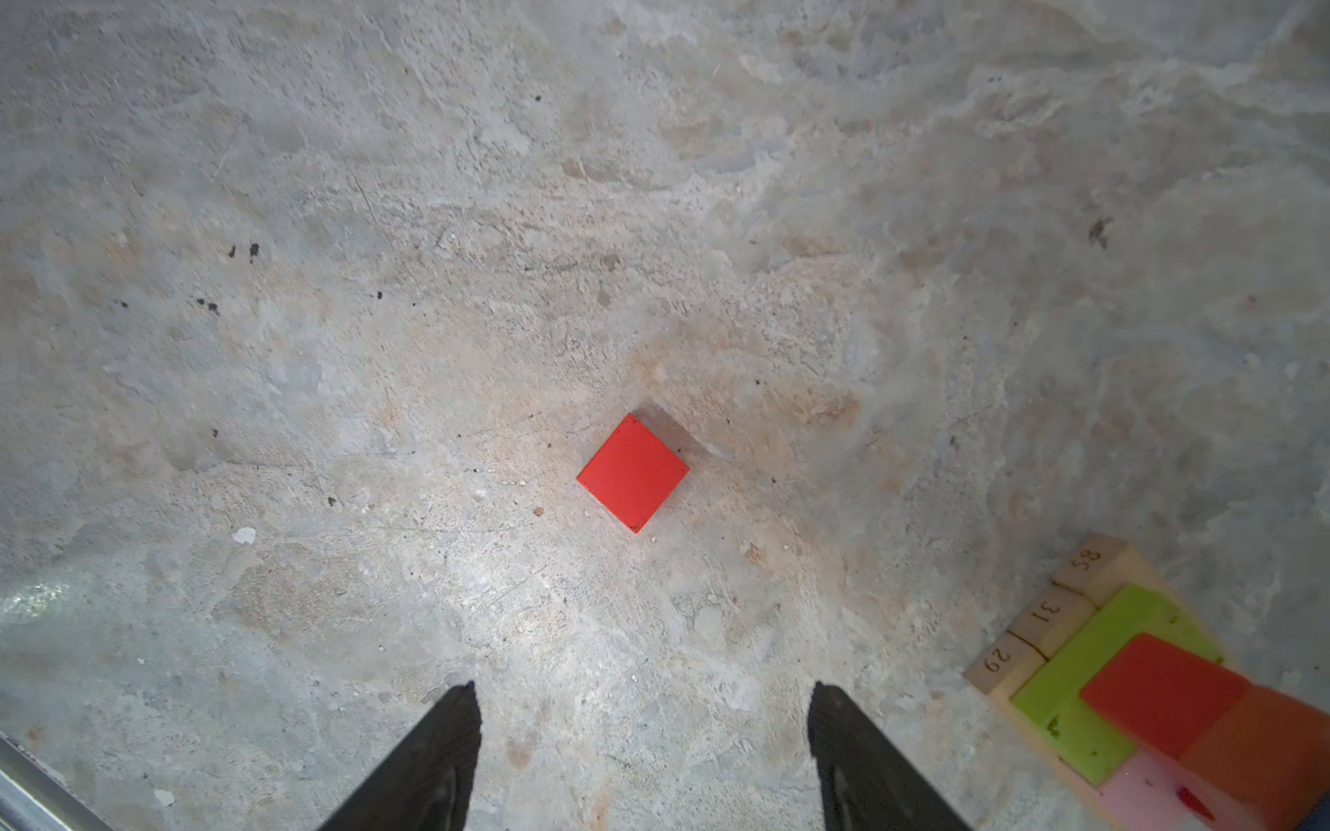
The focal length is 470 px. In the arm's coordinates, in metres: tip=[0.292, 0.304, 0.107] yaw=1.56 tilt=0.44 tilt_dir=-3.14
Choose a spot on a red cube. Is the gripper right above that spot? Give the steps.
Red cube: pixel (634, 471)
Spot straight below the gripper: (637, 576)
Error right in the image ≈ -0.001 m
Error up in the image ≈ 0.040 m
Image right, in the arm's axes = (cos(yaw), sin(yaw)) = (cos(1.56), sin(1.56)) = (0.011, 1.000)
Image up, in the arm's axes = (-sin(yaw), cos(yaw)) = (-1.000, 0.011)
Move = error right × image right + error up × image up = -0.001 × (0.011, 1.000) + 0.040 × (-1.000, 0.011) = (-0.040, -0.001) m
Target = tip + move = (0.292, 0.304) + (-0.040, -0.001) = (0.252, 0.303) m
Length of the move = √((-0.040)² + (-0.001)²) = 0.040 m
Lined up (within 0.02 m)? 0.040 ≥ 0.02, so no
